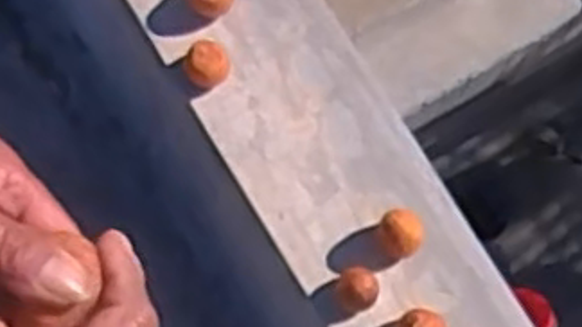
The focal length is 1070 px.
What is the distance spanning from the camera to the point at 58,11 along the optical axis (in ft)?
5.130

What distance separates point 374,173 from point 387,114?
70mm

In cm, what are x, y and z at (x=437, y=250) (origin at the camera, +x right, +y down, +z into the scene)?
(16.0, 9.5, 116.6)

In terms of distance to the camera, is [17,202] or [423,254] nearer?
[17,202]

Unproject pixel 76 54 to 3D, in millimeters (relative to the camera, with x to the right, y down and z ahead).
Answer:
(-312, -158, 1561)

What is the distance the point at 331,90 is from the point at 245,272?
0.340 m

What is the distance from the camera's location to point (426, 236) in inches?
46.13

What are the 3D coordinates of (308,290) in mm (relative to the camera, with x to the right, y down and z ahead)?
(19, 137, 1155)

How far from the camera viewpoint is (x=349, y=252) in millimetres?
1172

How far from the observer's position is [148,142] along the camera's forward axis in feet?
4.920

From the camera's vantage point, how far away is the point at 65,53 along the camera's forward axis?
1571mm

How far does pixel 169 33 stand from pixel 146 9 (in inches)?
1.64

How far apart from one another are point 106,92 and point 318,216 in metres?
0.495

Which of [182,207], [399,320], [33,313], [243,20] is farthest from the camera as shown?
[182,207]

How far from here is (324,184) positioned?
1192mm

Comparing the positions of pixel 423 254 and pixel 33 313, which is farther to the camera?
pixel 423 254

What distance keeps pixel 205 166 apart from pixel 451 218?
0.402 m

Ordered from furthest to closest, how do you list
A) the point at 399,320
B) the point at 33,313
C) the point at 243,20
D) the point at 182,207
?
the point at 182,207 > the point at 243,20 > the point at 399,320 > the point at 33,313

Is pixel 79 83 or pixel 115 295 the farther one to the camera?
pixel 79 83

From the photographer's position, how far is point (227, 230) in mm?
1446

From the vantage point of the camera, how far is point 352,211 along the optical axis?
3.880ft

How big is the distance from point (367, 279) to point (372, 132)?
0.181 meters

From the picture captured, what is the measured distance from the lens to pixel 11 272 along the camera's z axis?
431 mm
